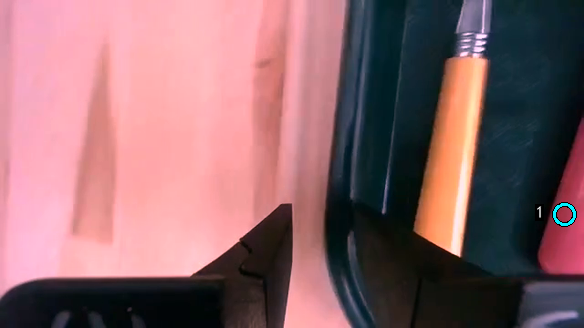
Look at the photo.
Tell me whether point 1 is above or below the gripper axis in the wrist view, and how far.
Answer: 0.2 inches up
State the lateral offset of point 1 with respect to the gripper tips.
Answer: 3.2 inches right
